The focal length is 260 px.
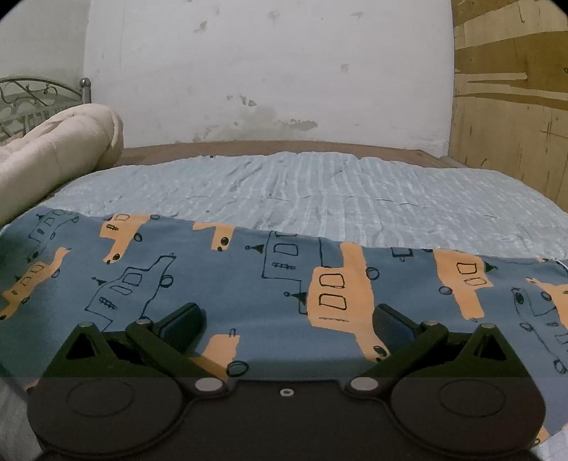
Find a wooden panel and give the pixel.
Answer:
[511, 106]

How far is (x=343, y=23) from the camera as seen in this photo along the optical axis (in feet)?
3.282

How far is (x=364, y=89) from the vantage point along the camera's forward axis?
1167mm

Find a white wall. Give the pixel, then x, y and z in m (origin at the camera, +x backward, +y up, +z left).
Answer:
(266, 71), at (-1.188, 0.912, 0.110)

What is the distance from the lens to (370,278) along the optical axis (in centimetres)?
17.4

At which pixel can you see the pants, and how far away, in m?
(220, 284), 0.169 m

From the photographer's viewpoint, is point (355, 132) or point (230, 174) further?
point (355, 132)

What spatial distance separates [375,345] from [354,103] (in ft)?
4.514

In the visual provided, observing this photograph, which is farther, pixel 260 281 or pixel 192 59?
pixel 192 59

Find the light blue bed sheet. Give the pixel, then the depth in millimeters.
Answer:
(320, 184), 391 millimeters

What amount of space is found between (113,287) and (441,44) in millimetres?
1668

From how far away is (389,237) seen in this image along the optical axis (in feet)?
0.819

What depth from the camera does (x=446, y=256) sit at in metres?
0.188

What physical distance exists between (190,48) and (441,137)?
1.507 m

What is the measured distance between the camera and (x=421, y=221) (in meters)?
0.286

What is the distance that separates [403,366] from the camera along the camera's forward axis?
62mm

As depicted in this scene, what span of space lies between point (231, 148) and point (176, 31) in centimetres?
93.1

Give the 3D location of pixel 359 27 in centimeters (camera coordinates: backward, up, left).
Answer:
(-99.9, 112.4, -37.0)

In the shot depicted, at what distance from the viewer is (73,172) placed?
22.31 inches

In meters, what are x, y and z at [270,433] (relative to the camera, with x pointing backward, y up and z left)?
(-0.038, -0.034, 0.003)

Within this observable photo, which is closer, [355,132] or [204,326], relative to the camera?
[204,326]
